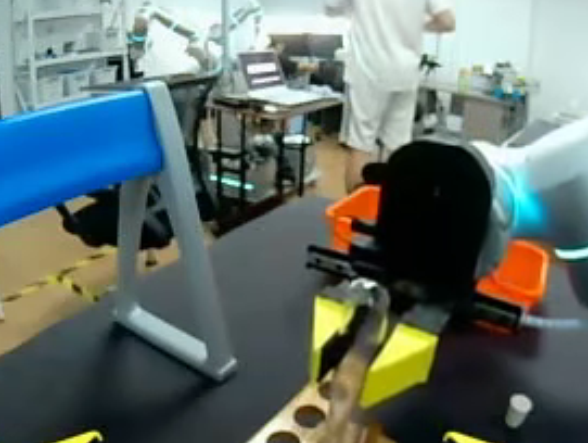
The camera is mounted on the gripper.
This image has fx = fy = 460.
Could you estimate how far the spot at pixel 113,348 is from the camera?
About 45.8 centimeters.
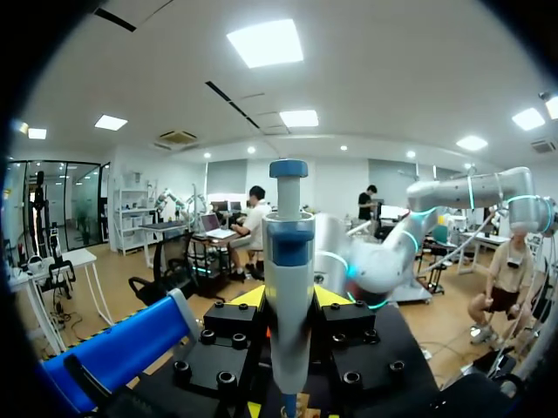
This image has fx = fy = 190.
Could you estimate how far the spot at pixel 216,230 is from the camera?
About 227.2 centimeters.
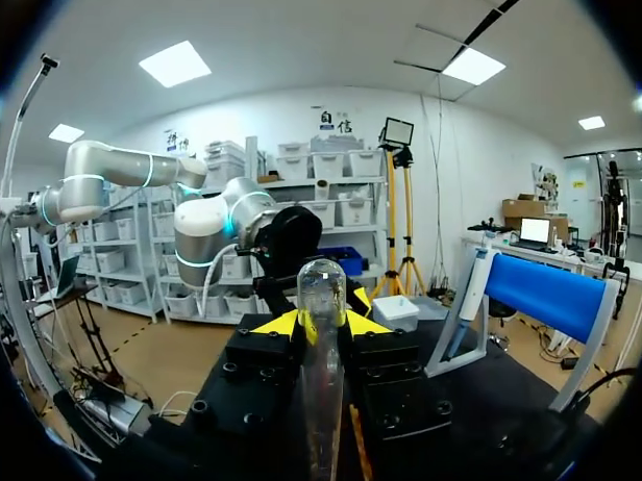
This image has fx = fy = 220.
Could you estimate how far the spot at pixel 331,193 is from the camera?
About 200.8 centimeters.
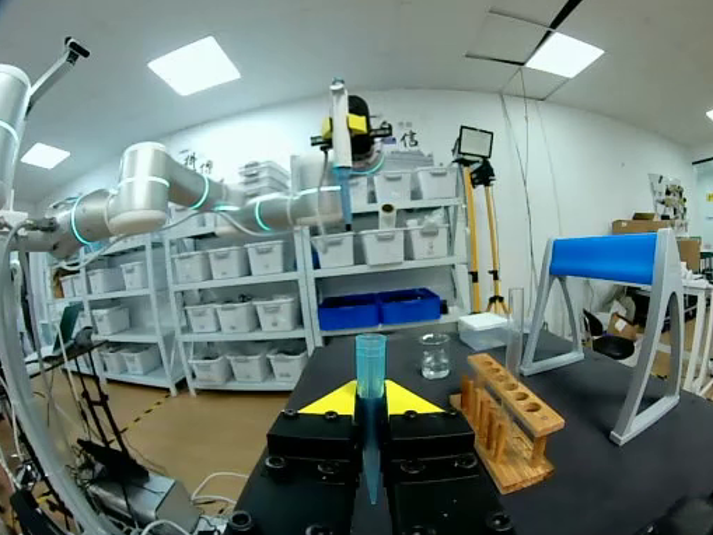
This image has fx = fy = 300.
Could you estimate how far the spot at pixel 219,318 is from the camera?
About 211.3 centimeters.
